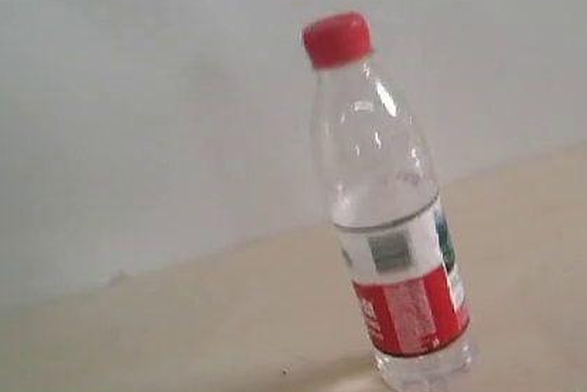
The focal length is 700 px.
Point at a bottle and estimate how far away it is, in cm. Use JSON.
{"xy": [371, 153], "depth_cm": 35.6}
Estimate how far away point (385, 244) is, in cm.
36.8
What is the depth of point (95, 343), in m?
0.61
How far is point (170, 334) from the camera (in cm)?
58.5
